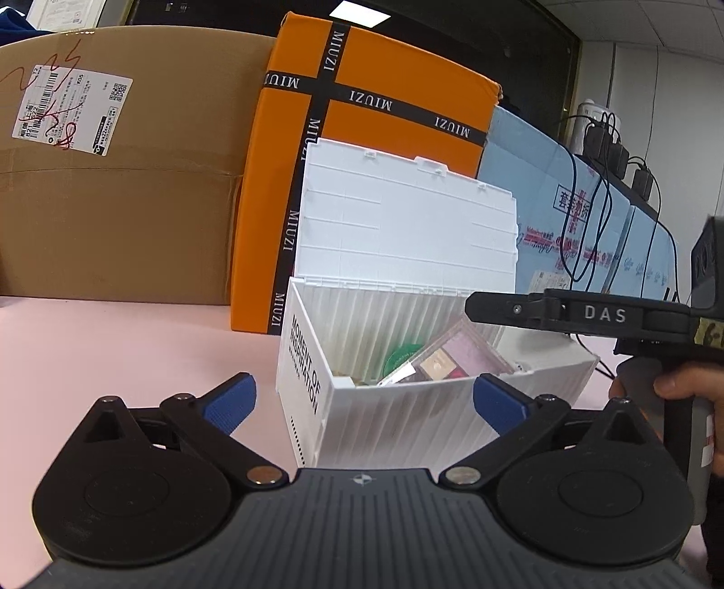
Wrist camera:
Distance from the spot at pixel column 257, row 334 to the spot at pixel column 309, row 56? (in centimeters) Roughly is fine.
About 25 cm apart.
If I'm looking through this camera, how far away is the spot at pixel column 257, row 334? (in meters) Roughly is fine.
It's 0.32 m away.
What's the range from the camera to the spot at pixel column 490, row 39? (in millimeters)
2455 mm from the camera.
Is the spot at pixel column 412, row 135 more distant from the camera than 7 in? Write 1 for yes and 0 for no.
1
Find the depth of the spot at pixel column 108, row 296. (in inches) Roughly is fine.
Its depth is about 11 in.
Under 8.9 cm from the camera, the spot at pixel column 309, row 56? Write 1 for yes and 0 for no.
0
